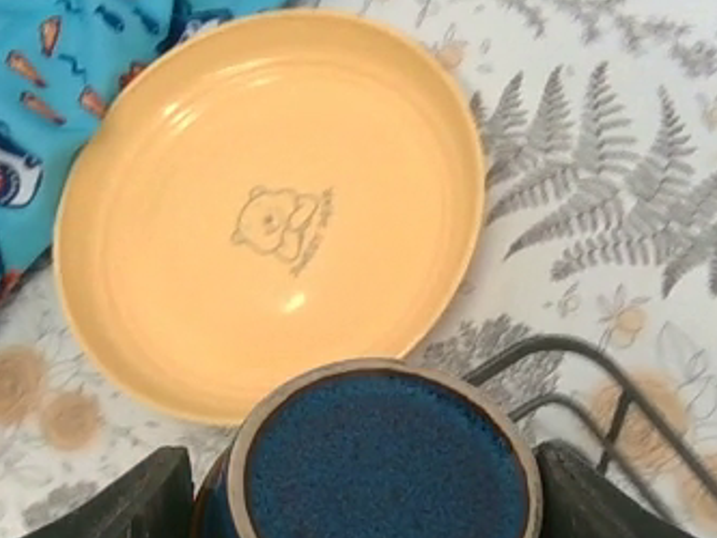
For the point at (315, 414) versus the point at (436, 194), the deeper object is the point at (436, 194).
Along the camera's viewing axis, the point at (349, 414) is 14 centimeters out.
From the look of it, the point at (201, 82) is 43 centimeters from the camera.
Along the camera's viewing axis, the point at (489, 272) is 36 centimeters out.
The depth of the point at (386, 270) is 37 centimeters.
The range from the camera to the point at (619, 349) is 34 centimeters.
Measured in 3D, the distance from the point at (201, 82) to the point at (349, 414) is 32 centimeters.
